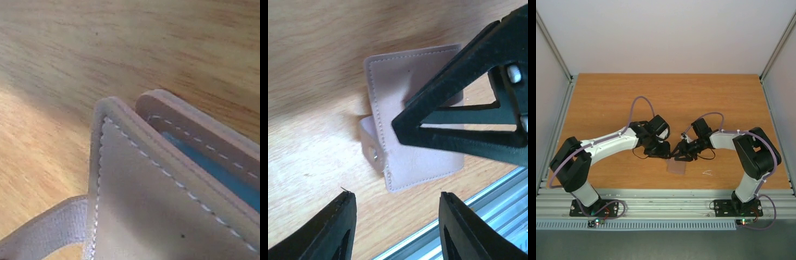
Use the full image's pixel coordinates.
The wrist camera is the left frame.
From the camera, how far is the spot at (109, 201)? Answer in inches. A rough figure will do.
4 inches.
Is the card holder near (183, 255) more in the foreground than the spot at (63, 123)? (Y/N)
Y
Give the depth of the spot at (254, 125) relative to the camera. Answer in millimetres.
It's roughly 75 millimetres from the lens.
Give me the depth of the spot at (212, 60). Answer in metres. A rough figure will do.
Its depth is about 0.08 metres.
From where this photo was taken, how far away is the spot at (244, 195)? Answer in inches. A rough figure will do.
Its depth is about 3 inches.
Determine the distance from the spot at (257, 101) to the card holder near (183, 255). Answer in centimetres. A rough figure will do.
Best guess: 3 centimetres.
